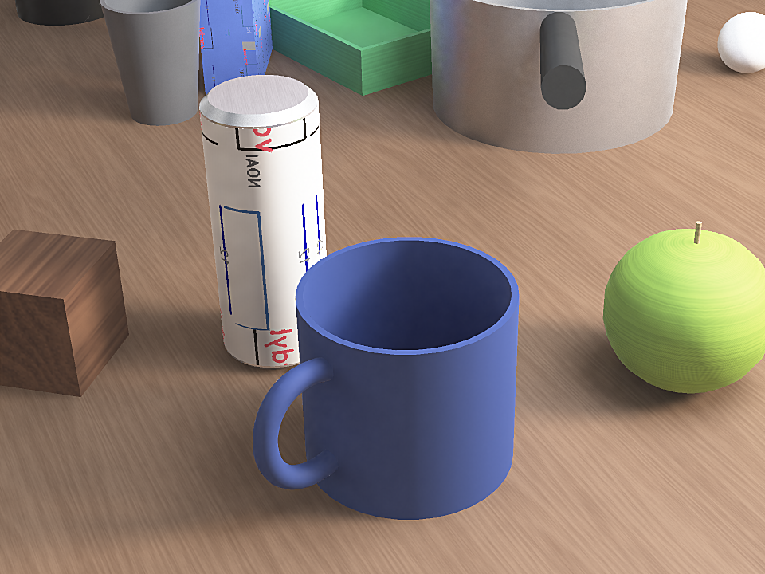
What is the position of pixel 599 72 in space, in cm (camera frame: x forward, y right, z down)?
(79.1, 13.4, -13.2)

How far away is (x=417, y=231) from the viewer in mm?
737

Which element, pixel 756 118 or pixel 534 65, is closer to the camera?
pixel 534 65

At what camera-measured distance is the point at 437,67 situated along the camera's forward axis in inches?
33.52

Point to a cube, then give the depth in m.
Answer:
(58,311), 0.583 m

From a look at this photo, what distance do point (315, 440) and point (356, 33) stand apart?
537 mm

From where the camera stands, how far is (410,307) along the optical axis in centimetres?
57.9

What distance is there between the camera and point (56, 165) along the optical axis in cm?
82.2

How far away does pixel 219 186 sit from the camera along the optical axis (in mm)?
574

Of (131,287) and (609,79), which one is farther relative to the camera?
(609,79)

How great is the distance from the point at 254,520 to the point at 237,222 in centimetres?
13.5

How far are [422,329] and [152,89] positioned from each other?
1.159ft

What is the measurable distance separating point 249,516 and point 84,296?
140 mm

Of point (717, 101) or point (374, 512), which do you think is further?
point (717, 101)

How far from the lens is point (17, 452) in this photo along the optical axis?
0.57 m

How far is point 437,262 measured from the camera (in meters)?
0.56

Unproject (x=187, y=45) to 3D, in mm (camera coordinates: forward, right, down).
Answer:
(847, -129, -160)

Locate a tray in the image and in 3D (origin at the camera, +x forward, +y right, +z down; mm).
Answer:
(361, 31), at (1009, -17, -201)

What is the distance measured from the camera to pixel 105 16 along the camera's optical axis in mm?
839
